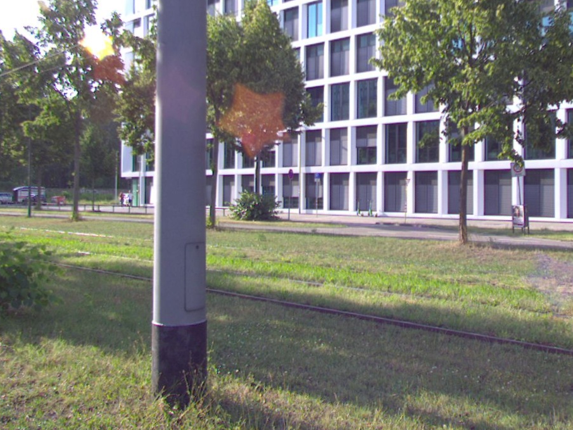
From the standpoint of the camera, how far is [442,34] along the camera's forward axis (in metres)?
13.8

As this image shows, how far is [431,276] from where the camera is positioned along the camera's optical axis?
34.1 feet

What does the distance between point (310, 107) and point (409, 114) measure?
360 inches

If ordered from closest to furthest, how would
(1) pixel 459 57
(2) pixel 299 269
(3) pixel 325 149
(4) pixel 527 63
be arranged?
(2) pixel 299 269 < (4) pixel 527 63 < (1) pixel 459 57 < (3) pixel 325 149

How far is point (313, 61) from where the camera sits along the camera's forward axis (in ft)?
166

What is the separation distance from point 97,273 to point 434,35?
8.72m

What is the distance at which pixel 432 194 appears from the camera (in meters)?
42.8

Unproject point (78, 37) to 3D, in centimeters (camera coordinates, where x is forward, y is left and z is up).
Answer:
(2838, 923, 772)

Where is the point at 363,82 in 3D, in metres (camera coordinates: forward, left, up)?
(46.92, -5.88, 9.74)

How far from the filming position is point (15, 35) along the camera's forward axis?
94.3 feet

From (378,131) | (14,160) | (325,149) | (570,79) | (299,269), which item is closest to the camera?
(299,269)

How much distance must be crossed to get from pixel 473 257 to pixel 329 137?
1448 inches

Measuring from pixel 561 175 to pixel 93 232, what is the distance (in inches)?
1048

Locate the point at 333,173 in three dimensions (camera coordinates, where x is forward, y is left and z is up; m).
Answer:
(48.99, -3.69, 3.19)

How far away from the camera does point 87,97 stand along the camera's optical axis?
27.5 metres

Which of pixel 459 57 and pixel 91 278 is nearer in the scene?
pixel 91 278

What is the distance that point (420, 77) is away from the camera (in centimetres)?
1459

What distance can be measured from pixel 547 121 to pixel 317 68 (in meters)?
37.6

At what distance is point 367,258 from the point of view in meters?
13.5

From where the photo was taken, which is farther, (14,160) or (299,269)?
(14,160)

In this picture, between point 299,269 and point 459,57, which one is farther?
point 459,57

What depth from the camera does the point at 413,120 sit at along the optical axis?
142 feet

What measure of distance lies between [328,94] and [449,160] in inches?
478
